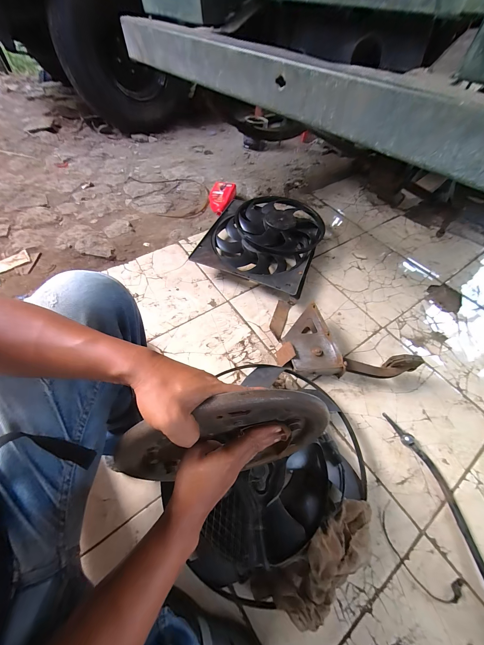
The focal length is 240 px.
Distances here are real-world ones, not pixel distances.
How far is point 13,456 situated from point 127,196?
3.922 feet

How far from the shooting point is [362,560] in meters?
0.45

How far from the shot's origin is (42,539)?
0.27 m

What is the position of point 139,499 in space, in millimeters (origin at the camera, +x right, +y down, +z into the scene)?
(-240, 414, 547)

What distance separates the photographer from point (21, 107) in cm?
155.1

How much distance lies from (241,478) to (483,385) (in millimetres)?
768

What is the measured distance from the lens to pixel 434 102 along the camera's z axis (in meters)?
0.39

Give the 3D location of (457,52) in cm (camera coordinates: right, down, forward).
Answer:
(40.9, -51.3, 46.1)

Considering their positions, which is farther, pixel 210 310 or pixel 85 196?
pixel 85 196

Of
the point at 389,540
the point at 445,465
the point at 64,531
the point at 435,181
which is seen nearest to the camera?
the point at 64,531

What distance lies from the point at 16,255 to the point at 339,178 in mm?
1498

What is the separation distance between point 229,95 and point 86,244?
2.329 feet

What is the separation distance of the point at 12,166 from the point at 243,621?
1.92 m

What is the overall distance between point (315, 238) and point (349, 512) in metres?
0.90

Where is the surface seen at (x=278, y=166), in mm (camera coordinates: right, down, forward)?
(200, -856, 1319)

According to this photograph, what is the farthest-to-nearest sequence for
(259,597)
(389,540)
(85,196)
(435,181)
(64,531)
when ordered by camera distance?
1. (85,196)
2. (435,181)
3. (389,540)
4. (259,597)
5. (64,531)

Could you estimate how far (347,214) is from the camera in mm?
1147

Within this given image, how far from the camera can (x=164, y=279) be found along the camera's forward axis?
908 mm

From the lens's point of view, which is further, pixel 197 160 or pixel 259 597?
pixel 197 160

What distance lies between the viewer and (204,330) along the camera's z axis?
2.643 feet

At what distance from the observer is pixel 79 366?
24.2cm

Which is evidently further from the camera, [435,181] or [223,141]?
[223,141]

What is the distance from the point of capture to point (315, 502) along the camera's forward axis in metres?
0.52
